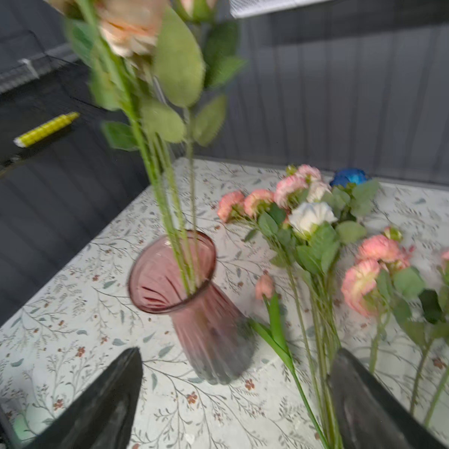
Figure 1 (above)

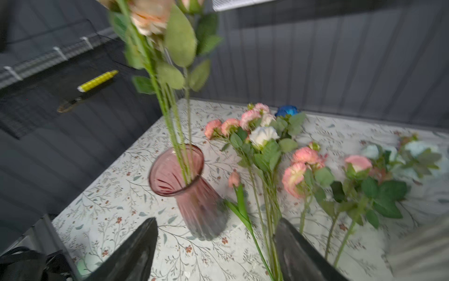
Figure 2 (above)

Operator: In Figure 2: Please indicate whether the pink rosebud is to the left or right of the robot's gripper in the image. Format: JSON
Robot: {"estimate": "right"}
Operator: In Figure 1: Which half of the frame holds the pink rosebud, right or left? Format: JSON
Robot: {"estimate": "right"}
